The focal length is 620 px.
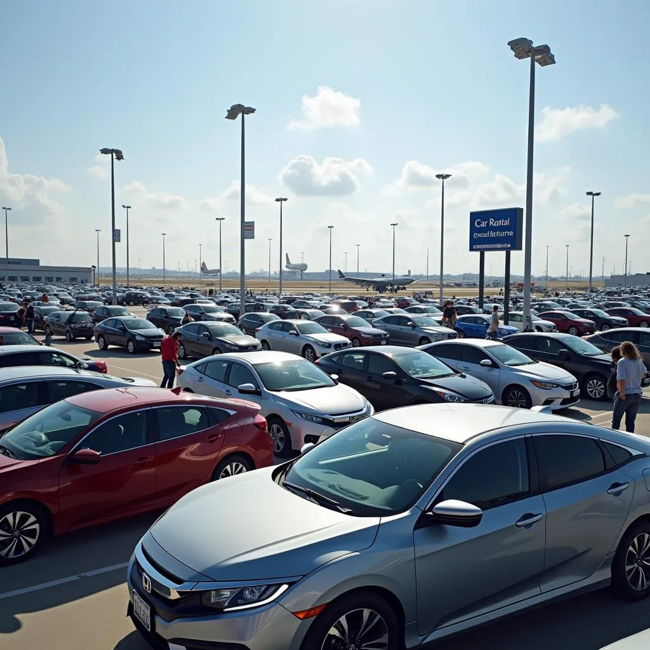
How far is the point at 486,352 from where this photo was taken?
13.7 metres

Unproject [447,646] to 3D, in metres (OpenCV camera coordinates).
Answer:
(0.85, 2.24, 4.29)

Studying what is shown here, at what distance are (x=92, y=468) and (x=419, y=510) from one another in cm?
358

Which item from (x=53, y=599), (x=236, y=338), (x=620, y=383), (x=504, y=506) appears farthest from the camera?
(x=236, y=338)

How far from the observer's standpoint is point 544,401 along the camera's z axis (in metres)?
12.6

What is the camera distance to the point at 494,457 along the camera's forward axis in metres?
4.41

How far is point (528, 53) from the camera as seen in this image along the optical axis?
21500mm

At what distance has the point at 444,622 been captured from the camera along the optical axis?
3.95 m

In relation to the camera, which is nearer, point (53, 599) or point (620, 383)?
point (53, 599)

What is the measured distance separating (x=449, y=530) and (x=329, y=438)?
152 centimetres

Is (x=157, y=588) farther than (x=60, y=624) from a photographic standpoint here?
No

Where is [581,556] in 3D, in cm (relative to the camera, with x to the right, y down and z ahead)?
(191, 173, 461)

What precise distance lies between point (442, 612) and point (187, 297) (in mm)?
53211

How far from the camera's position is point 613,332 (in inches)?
732

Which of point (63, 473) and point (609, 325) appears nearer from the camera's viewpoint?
point (63, 473)

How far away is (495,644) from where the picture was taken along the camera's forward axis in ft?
14.3

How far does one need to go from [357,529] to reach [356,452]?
1.06 metres

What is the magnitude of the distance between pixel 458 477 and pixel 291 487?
1241 mm

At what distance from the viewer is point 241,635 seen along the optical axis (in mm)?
3402

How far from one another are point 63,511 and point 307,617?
344 cm

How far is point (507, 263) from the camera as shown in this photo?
2908 cm

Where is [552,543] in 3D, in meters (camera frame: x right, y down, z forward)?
(1.63, 1.56, 4.41)

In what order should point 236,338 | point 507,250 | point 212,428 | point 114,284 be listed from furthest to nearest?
point 114,284 > point 507,250 > point 236,338 > point 212,428
